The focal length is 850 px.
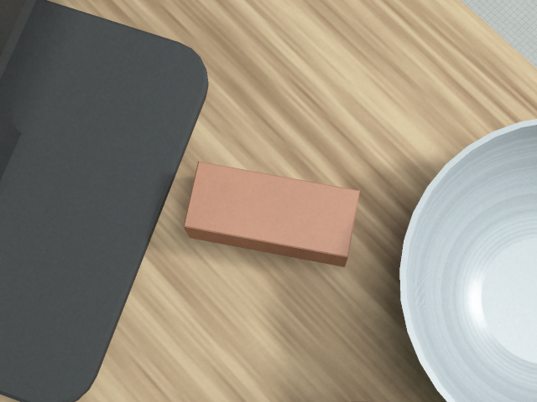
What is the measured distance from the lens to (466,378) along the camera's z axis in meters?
0.437

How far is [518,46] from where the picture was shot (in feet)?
4.670

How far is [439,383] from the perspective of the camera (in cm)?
39.7

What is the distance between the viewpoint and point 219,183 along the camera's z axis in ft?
1.494

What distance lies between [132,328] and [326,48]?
0.650 ft

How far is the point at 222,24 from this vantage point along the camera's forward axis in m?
0.511

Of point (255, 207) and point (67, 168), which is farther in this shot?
point (67, 168)

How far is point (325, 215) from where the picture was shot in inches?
17.71

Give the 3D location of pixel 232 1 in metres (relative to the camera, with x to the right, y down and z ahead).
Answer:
(-0.022, -0.121, 0.515)

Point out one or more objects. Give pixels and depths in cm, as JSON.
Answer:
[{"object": "block", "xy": [271, 213], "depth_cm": 45.1}]

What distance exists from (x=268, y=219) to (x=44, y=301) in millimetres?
129

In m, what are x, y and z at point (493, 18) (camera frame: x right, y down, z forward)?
(0.379, -0.308, 1.437)

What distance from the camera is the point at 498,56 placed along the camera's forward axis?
0.502m

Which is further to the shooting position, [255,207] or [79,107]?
[79,107]

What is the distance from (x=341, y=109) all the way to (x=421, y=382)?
0.161 metres

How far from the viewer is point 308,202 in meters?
0.452

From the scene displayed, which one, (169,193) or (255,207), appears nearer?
(255,207)

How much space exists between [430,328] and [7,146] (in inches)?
9.85
